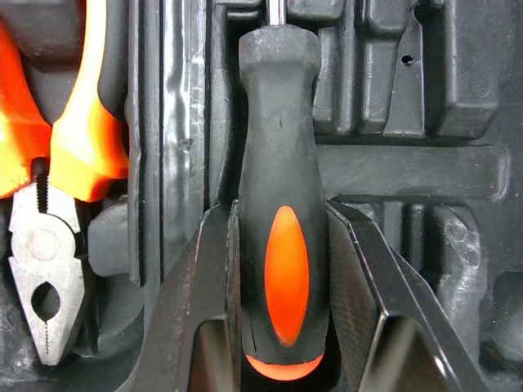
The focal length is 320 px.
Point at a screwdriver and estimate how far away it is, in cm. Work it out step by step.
Position in the image: (278, 163)
Edges: (237, 204), (325, 200)
Size in pixels = √((325 − 237)² + (204 − 200)²) = 88 px
Actual size ≈ 2.4 cm
Distance from the camera = focal length × actual size ÷ size in pixels = 320 × 2.4 ÷ 88 = 8.7 cm
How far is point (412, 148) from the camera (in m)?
0.112
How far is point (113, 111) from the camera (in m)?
0.104
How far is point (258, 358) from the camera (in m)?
0.087
